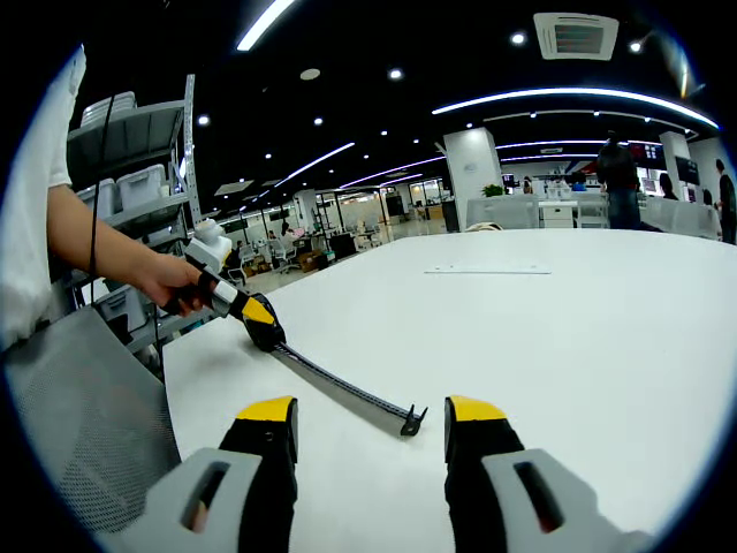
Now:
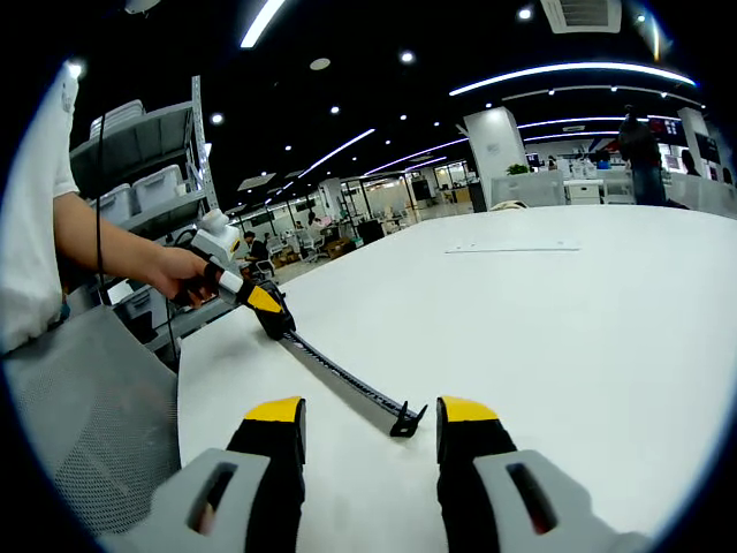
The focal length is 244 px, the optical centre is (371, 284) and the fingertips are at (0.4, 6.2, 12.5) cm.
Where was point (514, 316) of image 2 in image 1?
[495, 333]
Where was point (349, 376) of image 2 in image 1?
[349, 385]
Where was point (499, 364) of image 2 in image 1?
[484, 373]
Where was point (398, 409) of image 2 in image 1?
[404, 412]
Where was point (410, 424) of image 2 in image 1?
[414, 425]
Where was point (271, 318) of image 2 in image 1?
[261, 330]
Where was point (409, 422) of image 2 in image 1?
[414, 423]
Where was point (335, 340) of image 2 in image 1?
[328, 352]
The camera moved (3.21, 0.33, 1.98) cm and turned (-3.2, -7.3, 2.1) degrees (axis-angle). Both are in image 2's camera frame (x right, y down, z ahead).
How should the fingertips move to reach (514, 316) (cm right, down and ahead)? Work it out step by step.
In image 1: (495, 333)
Lens distortion: too large to triangulate
Depth ≈ 22.6 cm
Right of the camera ≈ 15.1 cm
Down from the camera ≈ 3.4 cm
From the fingertips = (right, down, depth) - fingertips = (15.1, 3.4, 22.6) - (0.4, 6.2, 12.5) = (14.7, -2.8, 10.1) cm
Would closing now pinch that exact spot? no
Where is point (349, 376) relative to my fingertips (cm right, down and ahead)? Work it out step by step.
In image 1: (349, 385)
Lens distortion: small
Without the rotation = (349, 385) rotated by (3.2, 7.3, -2.1) degrees = (384, 369)
Shift in x = 384 - 349 = 35 px
Pixels from centre = 384 - 371 = 13 px
Depth = (focal length * move right - pixels from centre * move ahead) / shift = (244 * 3.21 - 13 * 1.98) / 35 = (783.24 - 25.74) / 35 = 757.5 / 35 = 21.6 cm
Right of the camera ≈ -2.1 cm
Down from the camera ≈ 8.6 cm
From the fingertips = (right, down, depth) - fingertips = (-2.1, 8.6, 21.6) - (0.4, 6.2, 12.5) = (-2.5, 2.4, 9.1) cm
Would closing now pinch that exact spot? no
